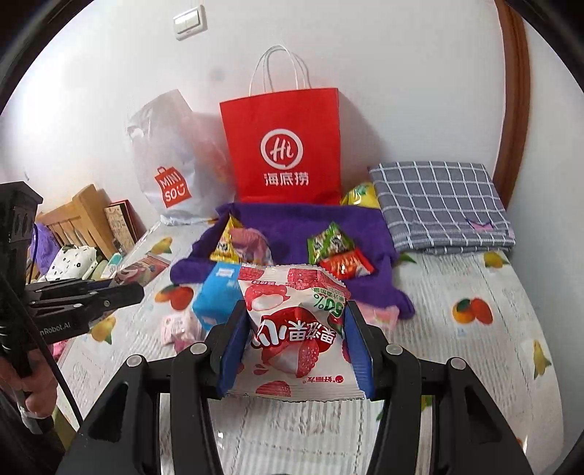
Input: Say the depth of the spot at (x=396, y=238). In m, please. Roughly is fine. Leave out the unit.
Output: 0.36
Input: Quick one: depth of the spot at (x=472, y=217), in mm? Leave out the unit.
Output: 381
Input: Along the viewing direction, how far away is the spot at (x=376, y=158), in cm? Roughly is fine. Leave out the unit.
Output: 49
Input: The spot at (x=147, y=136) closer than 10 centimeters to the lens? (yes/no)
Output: No.
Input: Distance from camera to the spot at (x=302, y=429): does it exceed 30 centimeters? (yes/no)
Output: No.
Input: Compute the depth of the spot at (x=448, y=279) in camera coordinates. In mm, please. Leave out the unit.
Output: 315
